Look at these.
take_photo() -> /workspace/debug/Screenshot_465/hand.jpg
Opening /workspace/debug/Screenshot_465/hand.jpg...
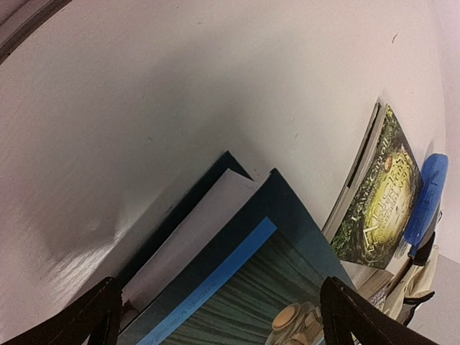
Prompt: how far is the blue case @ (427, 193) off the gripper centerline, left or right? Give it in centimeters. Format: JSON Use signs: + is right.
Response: {"right_cm": 32.1}

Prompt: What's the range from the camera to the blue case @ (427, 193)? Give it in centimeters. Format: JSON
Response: {"result_cm": 29.2}

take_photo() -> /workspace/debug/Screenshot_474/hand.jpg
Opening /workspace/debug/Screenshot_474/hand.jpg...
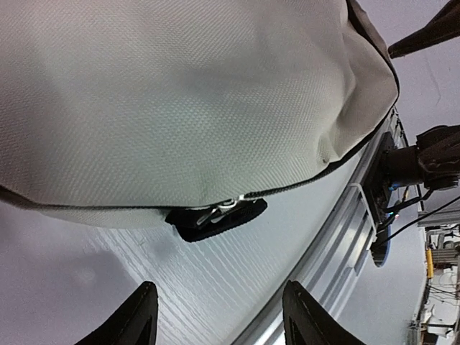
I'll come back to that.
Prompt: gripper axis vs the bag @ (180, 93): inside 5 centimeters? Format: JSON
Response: {"result": false}

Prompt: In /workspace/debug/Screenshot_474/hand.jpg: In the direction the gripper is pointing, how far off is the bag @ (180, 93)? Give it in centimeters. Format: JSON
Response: {"result_cm": 0.7}

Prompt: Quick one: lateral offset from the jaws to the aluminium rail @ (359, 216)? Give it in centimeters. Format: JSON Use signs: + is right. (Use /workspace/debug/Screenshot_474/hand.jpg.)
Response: {"right_cm": 17.4}

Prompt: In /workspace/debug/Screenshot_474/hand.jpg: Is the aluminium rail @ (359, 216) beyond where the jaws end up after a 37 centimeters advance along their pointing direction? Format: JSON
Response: {"result": false}

